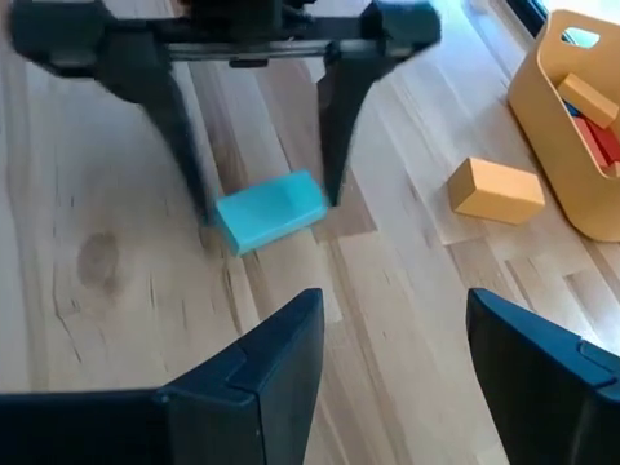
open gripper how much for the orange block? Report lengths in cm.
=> 4.0
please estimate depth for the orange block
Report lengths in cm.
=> 28.7
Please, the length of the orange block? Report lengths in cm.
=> 6.9
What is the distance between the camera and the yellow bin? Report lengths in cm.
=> 29.8
